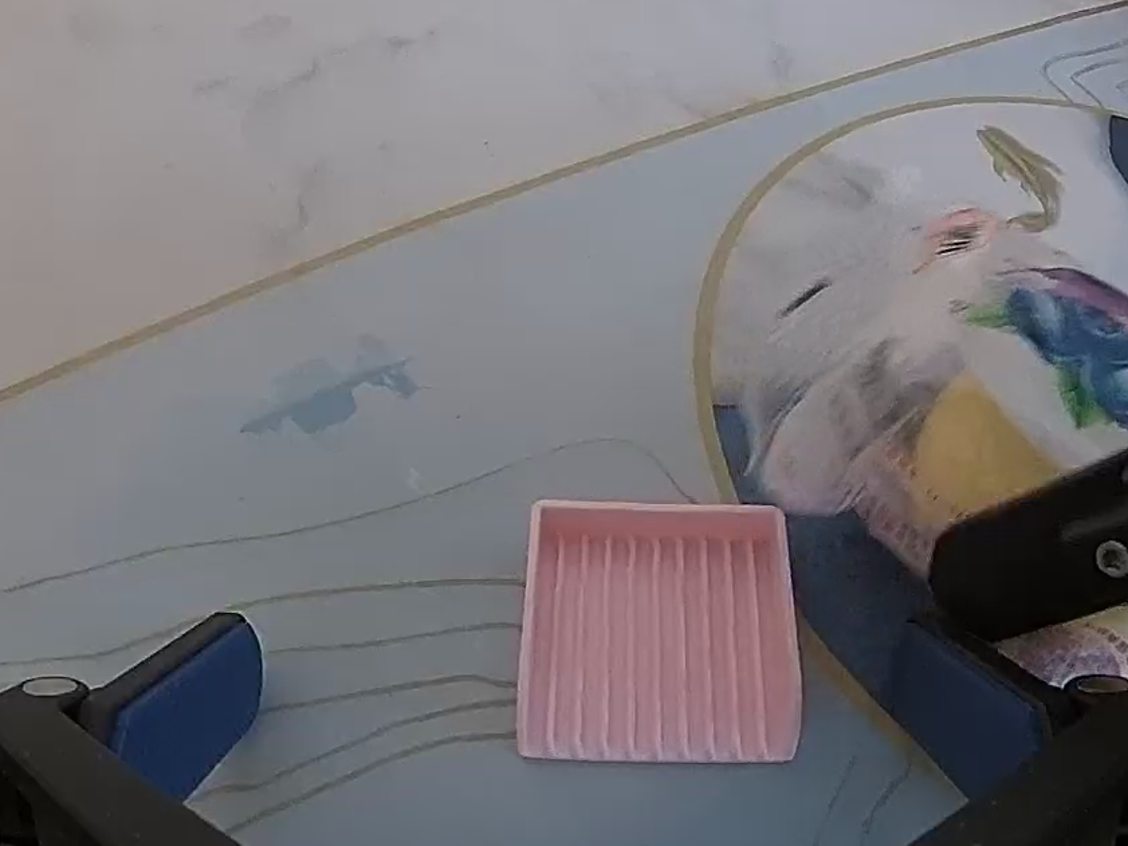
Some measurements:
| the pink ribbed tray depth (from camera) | 15.2 cm |
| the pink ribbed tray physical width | 4.2 cm |
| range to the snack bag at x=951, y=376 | 13.0 cm |
